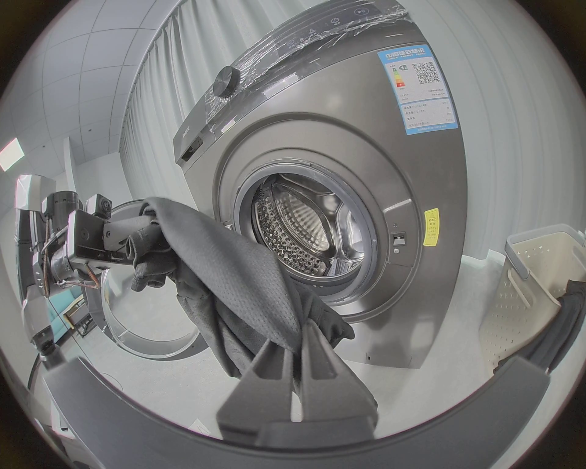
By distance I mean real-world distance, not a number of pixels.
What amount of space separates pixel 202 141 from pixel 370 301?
1.635ft

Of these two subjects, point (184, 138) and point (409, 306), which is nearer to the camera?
point (409, 306)

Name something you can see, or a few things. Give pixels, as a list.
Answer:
- cloth (238,269)

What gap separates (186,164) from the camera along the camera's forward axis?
369 mm

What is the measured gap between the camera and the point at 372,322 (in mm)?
297

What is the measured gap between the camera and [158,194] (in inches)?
66.39

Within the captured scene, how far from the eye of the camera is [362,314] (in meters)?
0.304

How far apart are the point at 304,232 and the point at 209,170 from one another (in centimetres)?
42.2

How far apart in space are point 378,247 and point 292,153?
19.9 cm

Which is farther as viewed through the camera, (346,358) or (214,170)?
(346,358)

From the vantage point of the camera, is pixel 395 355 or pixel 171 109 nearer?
pixel 395 355

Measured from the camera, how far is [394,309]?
25.7cm

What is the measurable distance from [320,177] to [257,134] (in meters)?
0.133

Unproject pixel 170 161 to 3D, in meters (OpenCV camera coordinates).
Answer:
(-1.204, -0.711, 1.232)

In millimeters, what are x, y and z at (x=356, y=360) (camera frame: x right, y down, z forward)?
(203, 407, 406)

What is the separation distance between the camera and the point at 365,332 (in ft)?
1.057

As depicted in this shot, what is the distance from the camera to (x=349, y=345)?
0.378 metres

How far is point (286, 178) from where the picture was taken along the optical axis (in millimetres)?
573
